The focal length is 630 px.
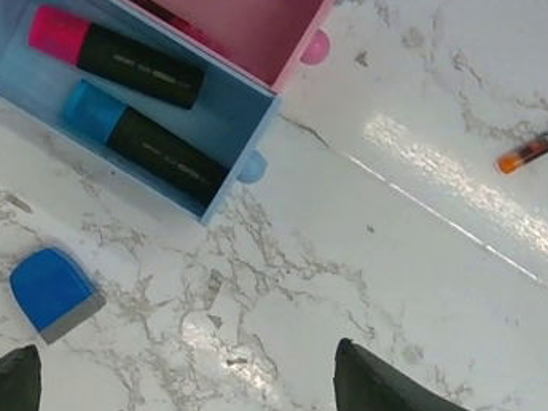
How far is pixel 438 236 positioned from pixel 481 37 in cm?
12.1

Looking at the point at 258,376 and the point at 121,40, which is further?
the point at 258,376

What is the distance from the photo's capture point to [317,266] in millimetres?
401

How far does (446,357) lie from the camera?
0.408 metres

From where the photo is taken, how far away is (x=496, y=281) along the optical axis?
40.9cm

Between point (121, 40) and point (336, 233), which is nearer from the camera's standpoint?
point (121, 40)

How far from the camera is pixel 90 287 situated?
0.377 metres

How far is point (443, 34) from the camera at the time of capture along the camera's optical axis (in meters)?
0.403

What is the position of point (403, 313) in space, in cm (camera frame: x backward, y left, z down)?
(-40.6, -8.2, 6.9)

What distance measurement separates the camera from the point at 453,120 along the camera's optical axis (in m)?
0.404

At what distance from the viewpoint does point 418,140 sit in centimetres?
40.3

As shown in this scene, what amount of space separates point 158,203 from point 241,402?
0.141 m

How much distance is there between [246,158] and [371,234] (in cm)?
12.1

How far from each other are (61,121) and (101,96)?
30 millimetres

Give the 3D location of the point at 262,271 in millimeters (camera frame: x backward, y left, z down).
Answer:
(-399, 8, 42)

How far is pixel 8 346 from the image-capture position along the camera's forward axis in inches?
15.32

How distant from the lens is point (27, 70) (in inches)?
15.07

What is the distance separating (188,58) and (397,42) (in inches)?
5.10

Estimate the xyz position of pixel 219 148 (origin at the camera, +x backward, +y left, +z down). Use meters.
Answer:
(-0.390, 0.034, -0.034)

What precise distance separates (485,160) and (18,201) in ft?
0.961

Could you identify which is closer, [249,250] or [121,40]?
[121,40]
